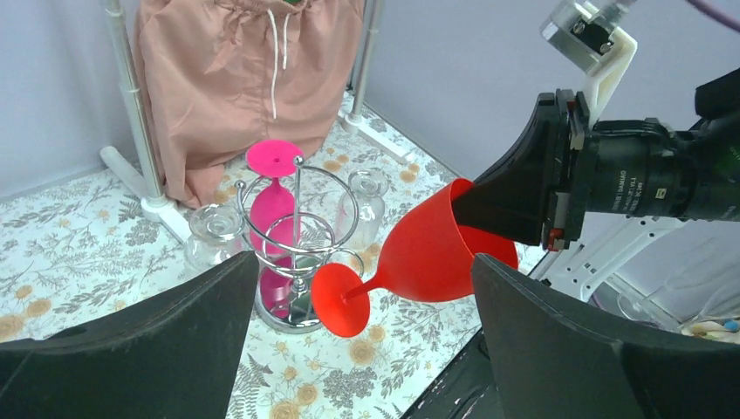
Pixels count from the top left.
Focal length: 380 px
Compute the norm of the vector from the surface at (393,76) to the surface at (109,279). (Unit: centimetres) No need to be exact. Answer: about 81 centimetres
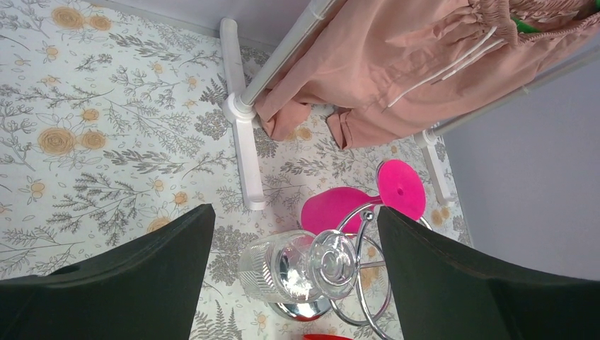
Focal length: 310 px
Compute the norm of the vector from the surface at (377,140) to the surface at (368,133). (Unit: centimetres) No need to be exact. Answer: about 3 centimetres
